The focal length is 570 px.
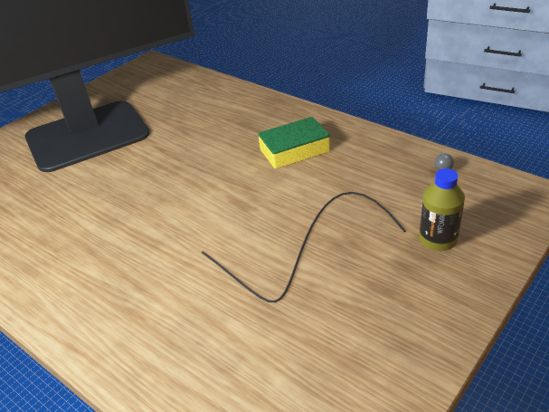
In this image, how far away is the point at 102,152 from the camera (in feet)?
3.65

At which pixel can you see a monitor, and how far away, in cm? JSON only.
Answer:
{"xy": [53, 35], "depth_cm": 103.6}

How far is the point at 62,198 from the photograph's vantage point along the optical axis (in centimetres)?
101.9

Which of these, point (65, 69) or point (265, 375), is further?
point (65, 69)

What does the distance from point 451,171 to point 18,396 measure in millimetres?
1211

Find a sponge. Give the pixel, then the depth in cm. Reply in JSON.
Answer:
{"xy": [294, 142], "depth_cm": 102.3}

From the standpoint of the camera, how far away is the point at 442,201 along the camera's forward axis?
2.576 feet

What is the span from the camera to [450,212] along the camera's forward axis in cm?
78.9

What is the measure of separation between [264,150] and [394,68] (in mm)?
1699

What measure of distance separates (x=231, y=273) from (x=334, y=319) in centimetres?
17.1

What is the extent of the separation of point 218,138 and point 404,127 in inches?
49.27

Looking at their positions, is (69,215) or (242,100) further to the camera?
(242,100)

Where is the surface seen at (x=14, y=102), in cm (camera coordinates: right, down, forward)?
(-116.5, -46.0, 262.5)

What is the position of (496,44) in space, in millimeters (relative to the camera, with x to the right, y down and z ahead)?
(807, -583, 2068)

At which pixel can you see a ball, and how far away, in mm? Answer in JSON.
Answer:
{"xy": [443, 161], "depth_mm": 959}

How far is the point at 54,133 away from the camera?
1171 millimetres

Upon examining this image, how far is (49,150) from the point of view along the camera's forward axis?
3.687ft

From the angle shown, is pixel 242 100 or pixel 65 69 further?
pixel 242 100

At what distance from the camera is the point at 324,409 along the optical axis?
0.66m

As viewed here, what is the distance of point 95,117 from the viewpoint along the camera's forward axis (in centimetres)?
116.5
